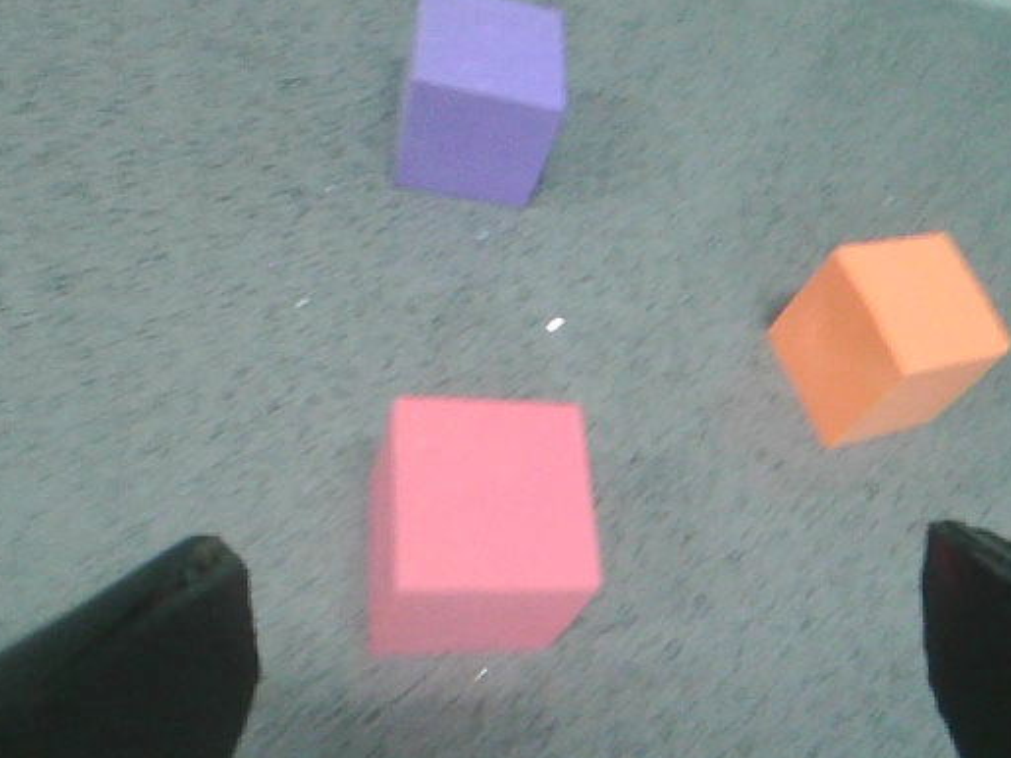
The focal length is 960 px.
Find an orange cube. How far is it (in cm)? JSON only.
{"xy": [892, 334], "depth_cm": 36.9}
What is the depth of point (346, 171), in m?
0.412
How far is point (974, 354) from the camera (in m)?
0.377
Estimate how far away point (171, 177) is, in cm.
38.5
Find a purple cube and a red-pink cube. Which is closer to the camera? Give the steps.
Purple cube: at (481, 95), depth ~ 37.5 cm
Red-pink cube: at (481, 521), depth ~ 27.8 cm
Compare the depths: 27.8 < 37.5
Closer: red-pink cube
